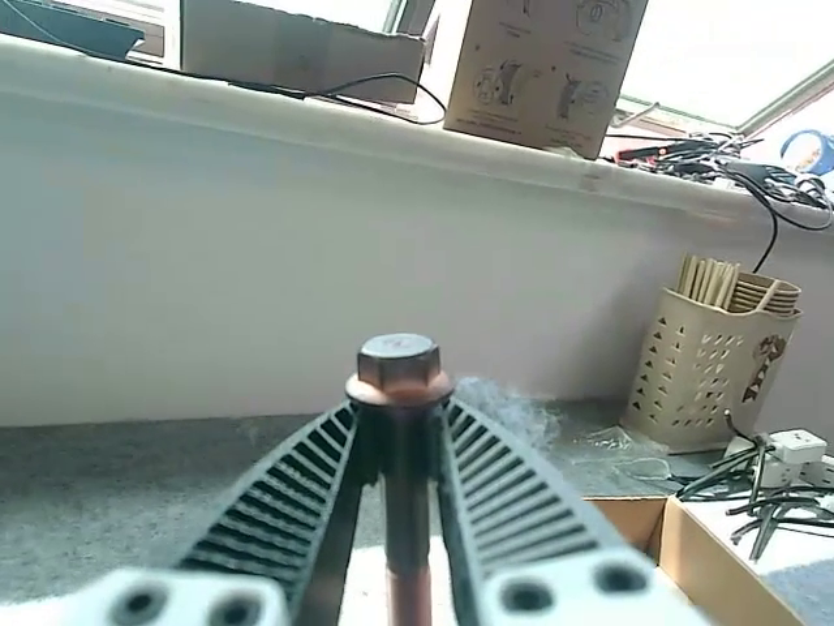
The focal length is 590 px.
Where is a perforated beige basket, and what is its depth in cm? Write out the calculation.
Position in the image: (710, 359)
Opposite edges: (674, 451), (728, 313)
Apparent size = sqrt((728 - 674)**2 + (451 - 313)**2) = 148 px
Physical size ~ 15.4 cm
Distance from the camera = focal length * physical size / apparent size = 590 * 15.4 / 148 = 61.4 cm
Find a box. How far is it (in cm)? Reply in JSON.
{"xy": [542, 64], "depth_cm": 55.9}
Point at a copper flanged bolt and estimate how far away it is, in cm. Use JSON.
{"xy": [400, 372], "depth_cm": 11.9}
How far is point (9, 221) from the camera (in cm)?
39.3
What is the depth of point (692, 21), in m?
1.194
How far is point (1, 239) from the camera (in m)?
0.395
